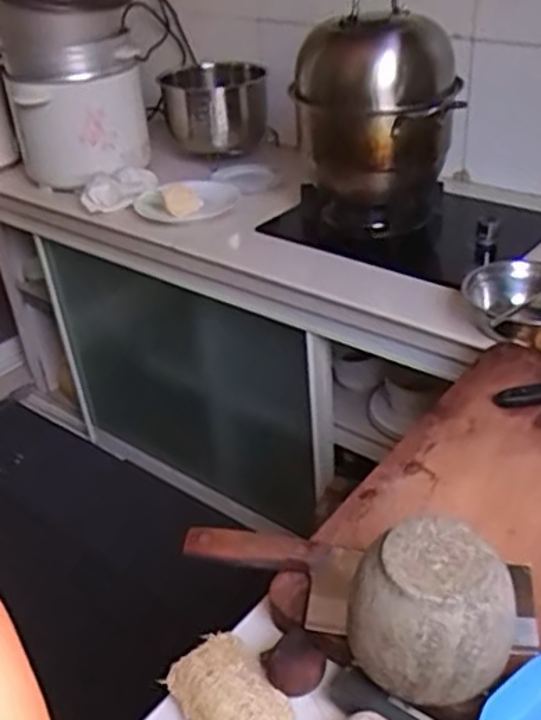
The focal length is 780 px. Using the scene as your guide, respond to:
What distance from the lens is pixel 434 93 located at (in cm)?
122.4

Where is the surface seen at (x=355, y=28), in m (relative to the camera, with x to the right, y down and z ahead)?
(0.134, -0.522, 1.243)

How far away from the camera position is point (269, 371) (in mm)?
1470

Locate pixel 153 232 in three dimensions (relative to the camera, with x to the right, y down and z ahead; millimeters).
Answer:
(-221, -240, 1489)

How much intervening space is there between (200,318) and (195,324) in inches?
1.31

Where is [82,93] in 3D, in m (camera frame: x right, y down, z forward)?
(-0.365, -0.518, 1.545)

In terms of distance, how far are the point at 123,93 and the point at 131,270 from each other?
1.193ft

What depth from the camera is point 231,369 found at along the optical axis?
1555 millimetres

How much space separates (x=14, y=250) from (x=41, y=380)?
0.40 metres

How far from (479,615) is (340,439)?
0.96 m

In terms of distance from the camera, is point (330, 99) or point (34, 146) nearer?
point (330, 99)

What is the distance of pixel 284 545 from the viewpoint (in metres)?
0.68

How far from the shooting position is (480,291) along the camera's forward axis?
1.05 metres

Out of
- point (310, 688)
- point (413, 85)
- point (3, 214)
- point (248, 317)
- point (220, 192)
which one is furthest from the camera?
point (3, 214)

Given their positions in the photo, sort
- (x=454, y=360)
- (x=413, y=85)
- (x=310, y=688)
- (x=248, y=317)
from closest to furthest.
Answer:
(x=310, y=688)
(x=454, y=360)
(x=413, y=85)
(x=248, y=317)

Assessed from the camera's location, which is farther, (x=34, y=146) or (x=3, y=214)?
(x=3, y=214)

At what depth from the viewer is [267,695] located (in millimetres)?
588

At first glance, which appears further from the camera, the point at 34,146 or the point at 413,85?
the point at 34,146

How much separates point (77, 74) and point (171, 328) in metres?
0.52

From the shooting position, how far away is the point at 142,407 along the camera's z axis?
1.84 metres

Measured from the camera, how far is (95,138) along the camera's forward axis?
1.58m

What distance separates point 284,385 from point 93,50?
0.76 metres

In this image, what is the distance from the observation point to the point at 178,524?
182.8cm
